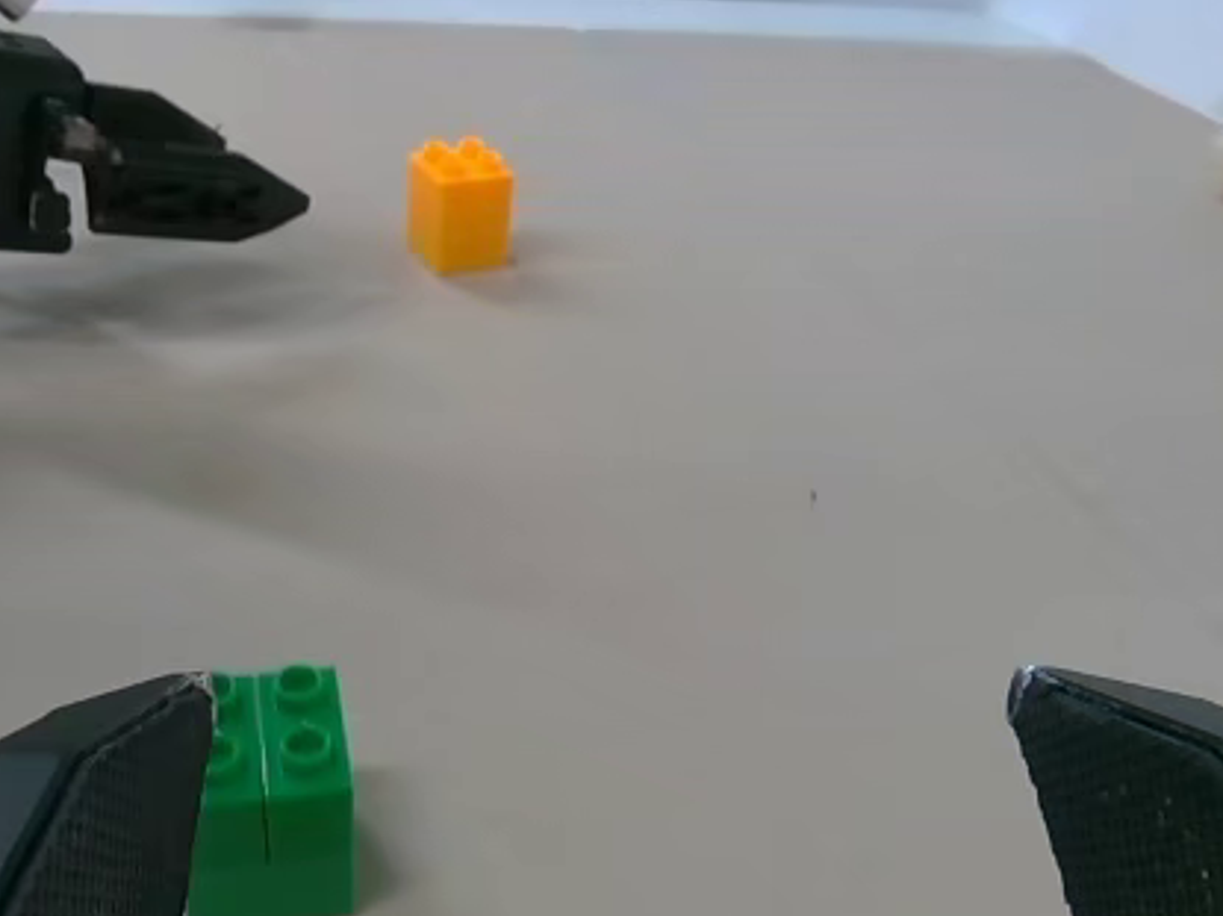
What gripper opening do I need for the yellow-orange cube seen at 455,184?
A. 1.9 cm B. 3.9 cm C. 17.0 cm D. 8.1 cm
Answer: B
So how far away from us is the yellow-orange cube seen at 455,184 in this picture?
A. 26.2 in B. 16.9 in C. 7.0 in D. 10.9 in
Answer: B
